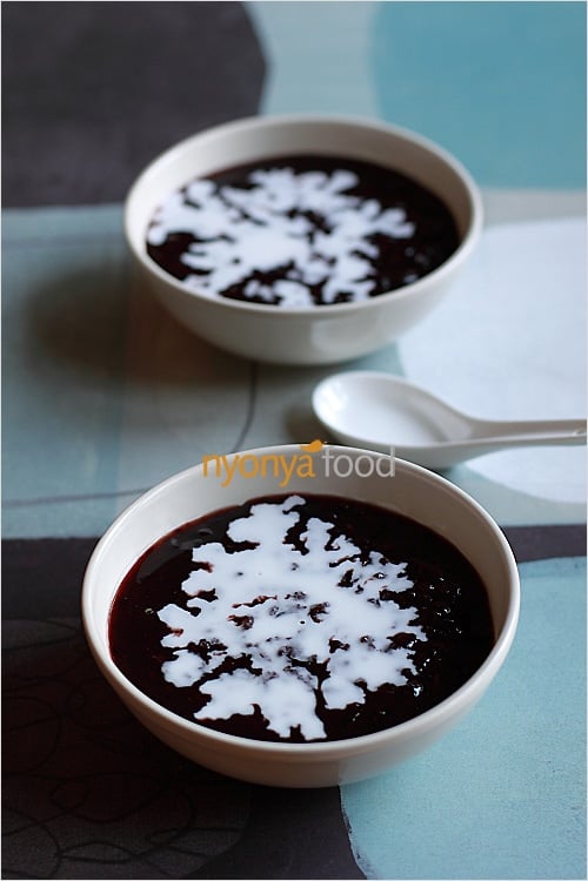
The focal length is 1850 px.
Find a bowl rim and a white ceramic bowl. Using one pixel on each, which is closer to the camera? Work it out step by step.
Bowl rim: pixel (307, 747), depth ≈ 45.4 cm
White ceramic bowl: pixel (379, 491), depth ≈ 54.1 cm
Compare the depths: 45.4 < 54.1
Closer to the camera: bowl rim
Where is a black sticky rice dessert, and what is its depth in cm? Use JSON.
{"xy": [300, 618], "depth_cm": 50.2}
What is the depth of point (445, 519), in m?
0.527
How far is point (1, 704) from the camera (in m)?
0.530
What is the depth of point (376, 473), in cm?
53.8
